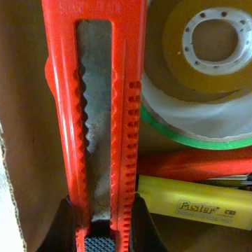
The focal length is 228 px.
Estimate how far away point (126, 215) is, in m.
0.087
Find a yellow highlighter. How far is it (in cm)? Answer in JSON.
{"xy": [200, 204], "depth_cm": 14.6}
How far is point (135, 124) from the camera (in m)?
0.070
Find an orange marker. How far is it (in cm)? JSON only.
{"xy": [204, 164], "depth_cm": 15.1}
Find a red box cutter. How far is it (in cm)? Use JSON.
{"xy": [95, 105], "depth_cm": 6.9}
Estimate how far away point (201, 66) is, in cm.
13.7
